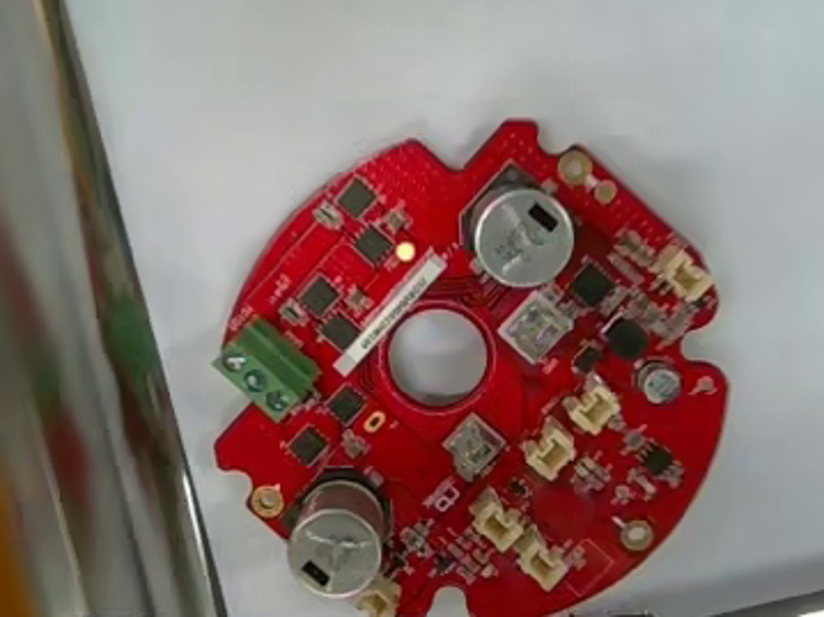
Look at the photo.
the circuit board est. width (centimeters): 8.8
the circuit board depth (from camera) (centimeters): 16.5
